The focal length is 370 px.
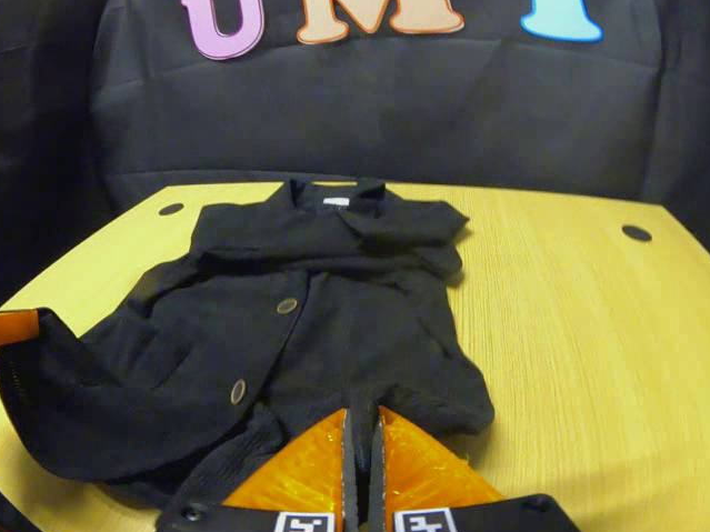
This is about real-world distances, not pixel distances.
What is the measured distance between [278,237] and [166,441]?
280 mm

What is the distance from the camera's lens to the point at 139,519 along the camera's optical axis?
0.148 meters

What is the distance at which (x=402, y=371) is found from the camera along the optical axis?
26.0 centimetres

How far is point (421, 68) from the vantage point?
632mm

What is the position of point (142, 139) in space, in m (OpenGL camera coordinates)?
(-0.646, 0.454, -0.928)

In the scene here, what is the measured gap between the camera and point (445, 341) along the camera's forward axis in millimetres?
286

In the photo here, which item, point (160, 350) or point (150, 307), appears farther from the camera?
point (150, 307)

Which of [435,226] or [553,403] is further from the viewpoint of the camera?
[435,226]

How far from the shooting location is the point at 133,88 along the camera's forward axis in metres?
0.834

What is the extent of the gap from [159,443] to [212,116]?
903 mm

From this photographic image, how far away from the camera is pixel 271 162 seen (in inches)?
34.05

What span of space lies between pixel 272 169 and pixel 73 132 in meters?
0.801

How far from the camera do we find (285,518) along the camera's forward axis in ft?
0.212

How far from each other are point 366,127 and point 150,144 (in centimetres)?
67.3

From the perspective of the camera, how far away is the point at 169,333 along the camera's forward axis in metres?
0.302

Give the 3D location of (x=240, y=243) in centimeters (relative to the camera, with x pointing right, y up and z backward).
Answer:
(-12.8, 3.0, -39.8)

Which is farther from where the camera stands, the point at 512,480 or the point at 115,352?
the point at 115,352

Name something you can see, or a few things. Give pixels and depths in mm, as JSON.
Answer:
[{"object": "garment", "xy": [303, 331], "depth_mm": 294}]
